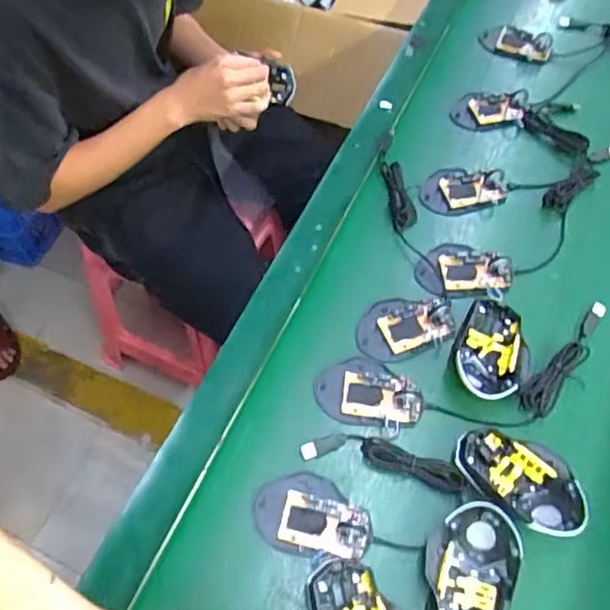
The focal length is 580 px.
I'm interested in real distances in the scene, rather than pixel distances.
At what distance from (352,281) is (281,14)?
635 mm

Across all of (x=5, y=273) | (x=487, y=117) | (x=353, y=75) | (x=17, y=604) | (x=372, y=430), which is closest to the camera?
(x=17, y=604)

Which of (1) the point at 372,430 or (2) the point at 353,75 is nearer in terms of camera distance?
(1) the point at 372,430

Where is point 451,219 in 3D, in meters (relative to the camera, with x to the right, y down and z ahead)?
(0.181, -0.106, 0.730)

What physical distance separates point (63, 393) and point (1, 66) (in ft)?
3.039

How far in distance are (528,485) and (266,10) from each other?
36.09 inches

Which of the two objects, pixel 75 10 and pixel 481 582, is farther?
pixel 75 10

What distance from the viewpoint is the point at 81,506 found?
1.282 metres

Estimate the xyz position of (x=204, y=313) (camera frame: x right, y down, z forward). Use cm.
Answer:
(-19.4, 1.6, 111.1)

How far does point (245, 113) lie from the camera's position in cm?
82.0

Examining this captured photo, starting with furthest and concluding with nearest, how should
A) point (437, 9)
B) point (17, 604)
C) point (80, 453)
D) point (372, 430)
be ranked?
1. point (80, 453)
2. point (437, 9)
3. point (372, 430)
4. point (17, 604)

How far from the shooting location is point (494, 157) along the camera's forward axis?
774mm

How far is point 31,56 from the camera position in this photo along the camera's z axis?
2.147ft

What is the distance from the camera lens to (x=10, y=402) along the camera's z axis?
1.330 meters

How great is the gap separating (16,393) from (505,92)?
119.2 cm

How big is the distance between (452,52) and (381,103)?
0.154m

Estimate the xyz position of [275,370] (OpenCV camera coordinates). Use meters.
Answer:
(-0.032, 0.070, 0.617)

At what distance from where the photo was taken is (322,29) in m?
1.028

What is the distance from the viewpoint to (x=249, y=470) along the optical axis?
560mm

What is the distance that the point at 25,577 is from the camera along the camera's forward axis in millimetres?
353

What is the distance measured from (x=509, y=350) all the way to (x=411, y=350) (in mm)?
101

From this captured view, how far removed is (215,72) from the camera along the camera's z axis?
73.9cm
